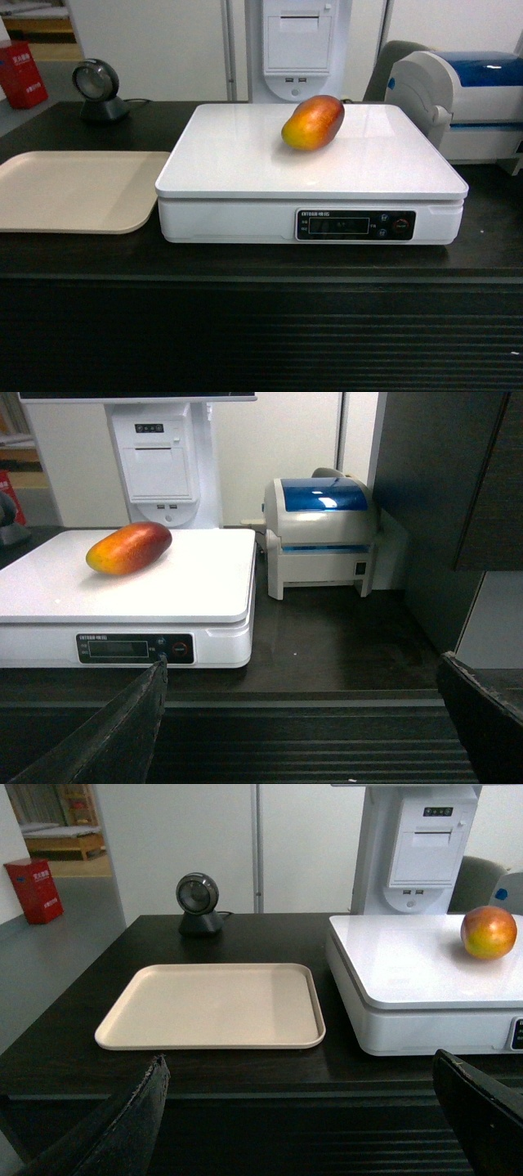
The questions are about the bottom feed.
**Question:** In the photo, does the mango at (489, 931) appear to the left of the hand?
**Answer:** No

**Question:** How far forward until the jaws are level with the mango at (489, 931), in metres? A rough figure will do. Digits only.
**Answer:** 0.30

